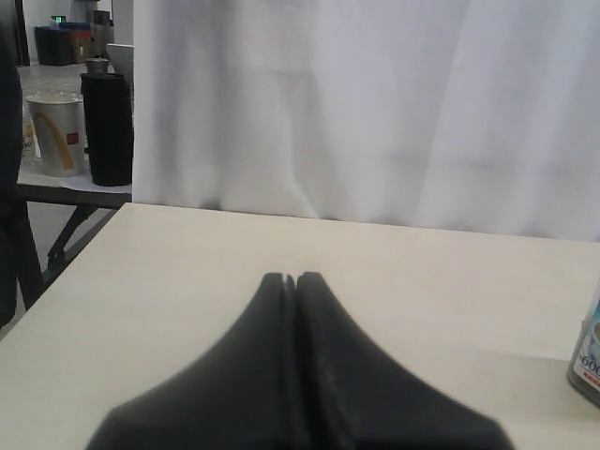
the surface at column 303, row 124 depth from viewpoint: 26 inches.
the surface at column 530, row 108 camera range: 26 inches.
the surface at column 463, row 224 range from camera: 28 inches.
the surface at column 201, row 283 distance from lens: 21 inches.
